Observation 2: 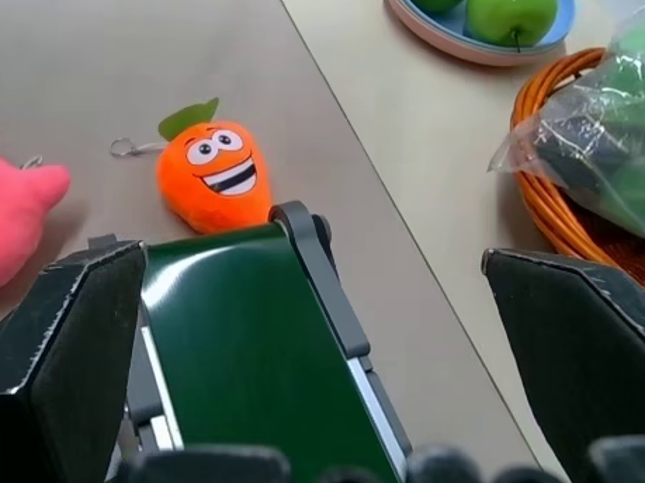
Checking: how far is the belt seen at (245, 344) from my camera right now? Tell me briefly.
About 256mm.
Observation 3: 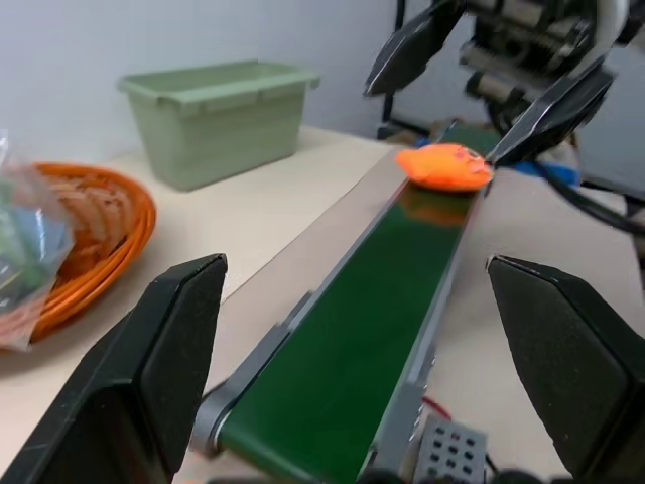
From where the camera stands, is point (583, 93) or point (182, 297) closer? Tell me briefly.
Point (182, 297) is nearer the lens.
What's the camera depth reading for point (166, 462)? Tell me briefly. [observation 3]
About 66mm from the camera.
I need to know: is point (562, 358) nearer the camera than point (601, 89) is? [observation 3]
yes
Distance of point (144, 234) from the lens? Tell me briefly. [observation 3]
369mm, roughly.
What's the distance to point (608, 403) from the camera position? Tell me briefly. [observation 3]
Close to 63mm.
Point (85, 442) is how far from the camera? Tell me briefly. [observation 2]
67mm or so.
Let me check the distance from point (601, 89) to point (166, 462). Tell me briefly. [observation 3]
It comes to 212mm.
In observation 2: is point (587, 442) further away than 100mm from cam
no
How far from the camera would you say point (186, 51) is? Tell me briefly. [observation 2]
I'd estimate 431mm.
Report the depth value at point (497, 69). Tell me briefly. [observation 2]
It's about 520mm away.
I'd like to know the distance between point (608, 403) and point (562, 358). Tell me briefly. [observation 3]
Around 12mm.
